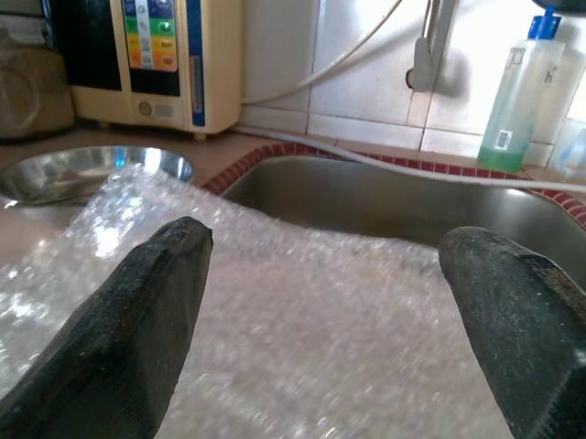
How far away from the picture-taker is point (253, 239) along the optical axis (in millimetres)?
227

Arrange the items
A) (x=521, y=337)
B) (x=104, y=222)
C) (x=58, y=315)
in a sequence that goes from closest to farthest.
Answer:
(x=521, y=337) → (x=58, y=315) → (x=104, y=222)

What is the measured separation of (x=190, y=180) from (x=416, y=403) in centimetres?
24.9

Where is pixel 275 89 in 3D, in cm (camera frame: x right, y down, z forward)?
(-2.7, -20.8, 61.5)

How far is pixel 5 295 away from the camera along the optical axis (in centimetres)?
18.0

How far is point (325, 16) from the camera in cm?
55.6

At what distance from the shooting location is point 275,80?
0.610 meters

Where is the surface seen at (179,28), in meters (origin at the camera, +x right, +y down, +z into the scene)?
(-0.136, -0.226, 0.450)

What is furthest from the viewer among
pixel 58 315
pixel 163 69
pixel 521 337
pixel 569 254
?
pixel 163 69

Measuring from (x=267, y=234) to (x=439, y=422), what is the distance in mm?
135

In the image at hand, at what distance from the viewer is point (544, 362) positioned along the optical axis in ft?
0.209

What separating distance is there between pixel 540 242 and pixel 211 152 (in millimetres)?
442

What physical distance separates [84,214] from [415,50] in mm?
460

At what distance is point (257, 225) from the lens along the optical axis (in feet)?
0.779

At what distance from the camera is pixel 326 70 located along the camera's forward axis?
0.577 m

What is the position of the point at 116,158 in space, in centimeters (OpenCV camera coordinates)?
(-18.2, -5.7, 38.3)

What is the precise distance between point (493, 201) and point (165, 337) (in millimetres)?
533

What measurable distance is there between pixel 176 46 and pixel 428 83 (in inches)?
13.18

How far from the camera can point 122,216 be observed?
8.91 inches

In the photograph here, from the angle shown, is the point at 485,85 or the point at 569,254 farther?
the point at 485,85

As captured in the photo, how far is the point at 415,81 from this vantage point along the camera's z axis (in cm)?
50.3

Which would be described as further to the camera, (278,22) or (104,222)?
(278,22)

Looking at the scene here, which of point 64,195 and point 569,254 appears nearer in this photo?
point 64,195
